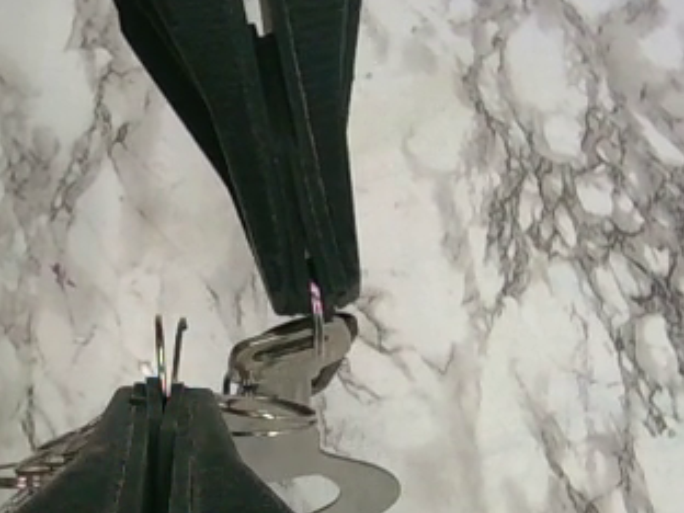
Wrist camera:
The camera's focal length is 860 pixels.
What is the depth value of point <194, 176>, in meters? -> 0.418 m
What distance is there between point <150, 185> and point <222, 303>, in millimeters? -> 71 mm
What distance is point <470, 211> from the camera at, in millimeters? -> 460 mm
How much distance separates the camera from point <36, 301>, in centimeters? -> 35.5 cm
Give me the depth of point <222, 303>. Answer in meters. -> 0.384 m
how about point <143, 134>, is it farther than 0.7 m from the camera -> no
